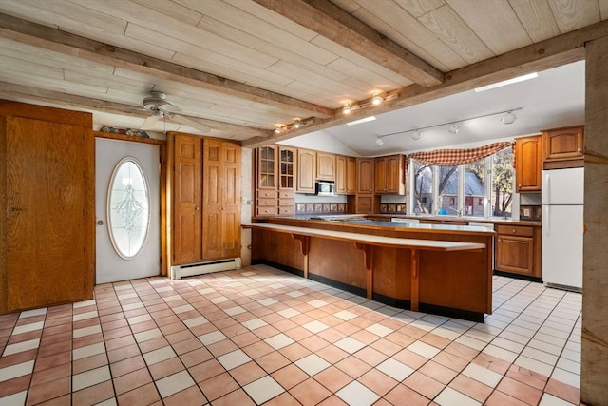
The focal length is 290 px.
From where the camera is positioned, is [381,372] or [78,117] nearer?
[381,372]

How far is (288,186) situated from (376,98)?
3.26 metres

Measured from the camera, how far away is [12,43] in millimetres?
2053

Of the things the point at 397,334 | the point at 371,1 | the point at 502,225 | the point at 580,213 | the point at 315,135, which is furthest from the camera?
the point at 315,135

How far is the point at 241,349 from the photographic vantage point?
2424mm

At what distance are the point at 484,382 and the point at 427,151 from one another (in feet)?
17.0

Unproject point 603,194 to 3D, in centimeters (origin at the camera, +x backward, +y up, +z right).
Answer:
(-173, 5, 180)

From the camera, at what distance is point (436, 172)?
6598mm

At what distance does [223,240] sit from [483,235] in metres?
3.95

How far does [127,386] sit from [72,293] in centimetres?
217

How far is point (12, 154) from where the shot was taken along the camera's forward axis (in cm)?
310

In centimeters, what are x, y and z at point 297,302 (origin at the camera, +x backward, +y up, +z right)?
(-354, -123, -8)

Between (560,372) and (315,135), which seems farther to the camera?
(315,135)

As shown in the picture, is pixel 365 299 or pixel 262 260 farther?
pixel 262 260

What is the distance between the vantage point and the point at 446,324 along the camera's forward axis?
9.60 feet

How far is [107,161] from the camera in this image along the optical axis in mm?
4352

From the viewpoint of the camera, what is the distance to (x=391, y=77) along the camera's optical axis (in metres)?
2.61

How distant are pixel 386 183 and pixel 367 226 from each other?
3.54m

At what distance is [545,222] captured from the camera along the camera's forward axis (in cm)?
431

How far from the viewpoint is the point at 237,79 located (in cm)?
271

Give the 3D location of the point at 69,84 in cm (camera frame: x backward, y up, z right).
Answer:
(-278, 115, -226)

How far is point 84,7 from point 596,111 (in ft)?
10.2

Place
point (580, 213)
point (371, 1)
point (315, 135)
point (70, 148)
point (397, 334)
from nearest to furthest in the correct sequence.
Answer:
point (371, 1) → point (397, 334) → point (70, 148) → point (580, 213) → point (315, 135)
